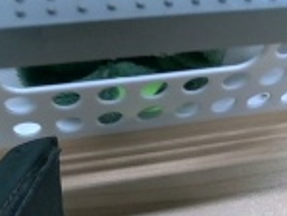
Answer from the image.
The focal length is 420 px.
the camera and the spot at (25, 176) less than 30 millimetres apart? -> No.
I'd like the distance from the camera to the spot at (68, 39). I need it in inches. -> About 3.7 inches.
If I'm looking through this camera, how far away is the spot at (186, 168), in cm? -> About 15.6 centimetres.
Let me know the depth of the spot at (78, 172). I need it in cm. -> About 15.2 centimetres.
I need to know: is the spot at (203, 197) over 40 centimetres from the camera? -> No.
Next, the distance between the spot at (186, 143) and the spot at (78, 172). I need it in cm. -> About 4.3 centimetres.
